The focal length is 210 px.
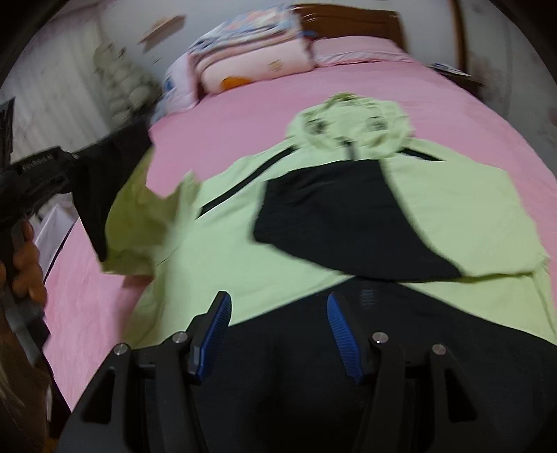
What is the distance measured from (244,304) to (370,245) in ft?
0.48

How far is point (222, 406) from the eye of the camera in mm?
138

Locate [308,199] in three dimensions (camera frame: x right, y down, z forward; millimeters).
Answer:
(40, -53, 280)

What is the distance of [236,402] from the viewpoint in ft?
0.46

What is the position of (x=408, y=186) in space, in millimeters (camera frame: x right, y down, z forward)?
(181, -74, 252)

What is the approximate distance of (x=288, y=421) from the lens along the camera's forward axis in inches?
4.81

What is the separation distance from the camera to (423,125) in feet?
1.13

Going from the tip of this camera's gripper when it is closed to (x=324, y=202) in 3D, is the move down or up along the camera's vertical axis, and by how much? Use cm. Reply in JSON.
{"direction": "up", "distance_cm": 8.3}

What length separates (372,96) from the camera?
1.635 ft

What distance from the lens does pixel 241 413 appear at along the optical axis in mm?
132

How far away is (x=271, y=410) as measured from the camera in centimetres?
13.1

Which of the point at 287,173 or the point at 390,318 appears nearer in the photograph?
the point at 390,318

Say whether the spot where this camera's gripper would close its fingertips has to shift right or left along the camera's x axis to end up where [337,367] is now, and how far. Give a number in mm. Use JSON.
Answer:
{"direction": "right", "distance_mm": 46}

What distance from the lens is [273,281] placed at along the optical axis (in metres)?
0.22

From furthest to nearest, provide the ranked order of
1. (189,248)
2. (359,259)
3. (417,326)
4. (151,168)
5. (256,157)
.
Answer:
(151,168), (256,157), (189,248), (359,259), (417,326)

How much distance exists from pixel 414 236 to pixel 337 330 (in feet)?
0.57

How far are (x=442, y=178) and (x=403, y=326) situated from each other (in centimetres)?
23.4

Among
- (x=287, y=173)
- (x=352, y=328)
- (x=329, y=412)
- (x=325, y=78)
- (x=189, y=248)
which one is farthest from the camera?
(x=325, y=78)

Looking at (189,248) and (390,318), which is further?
(189,248)

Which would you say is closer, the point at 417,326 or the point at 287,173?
the point at 417,326

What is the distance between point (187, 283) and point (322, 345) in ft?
0.55

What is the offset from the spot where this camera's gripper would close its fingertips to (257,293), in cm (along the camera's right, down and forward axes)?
(-2.3, 1.9, 8.1)

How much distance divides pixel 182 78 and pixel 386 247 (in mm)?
1341

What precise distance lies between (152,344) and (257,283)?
0.496 feet

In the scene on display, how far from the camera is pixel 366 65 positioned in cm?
80.9

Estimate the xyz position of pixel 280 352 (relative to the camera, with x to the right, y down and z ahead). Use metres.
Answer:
(0.001, 0.097, 0.164)

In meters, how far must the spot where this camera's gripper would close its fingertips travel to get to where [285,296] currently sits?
0.07
